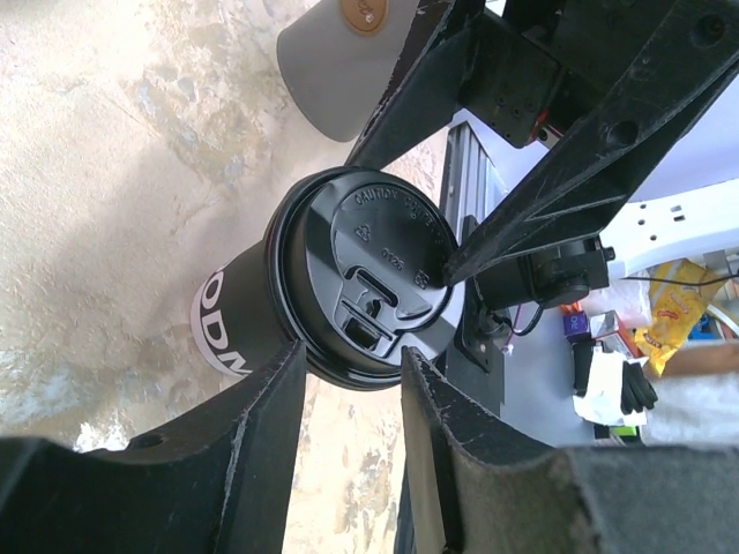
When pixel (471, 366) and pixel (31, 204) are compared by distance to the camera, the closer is pixel (31, 204).
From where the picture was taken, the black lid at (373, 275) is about 16.7cm away.
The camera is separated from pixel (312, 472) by 27.0cm.
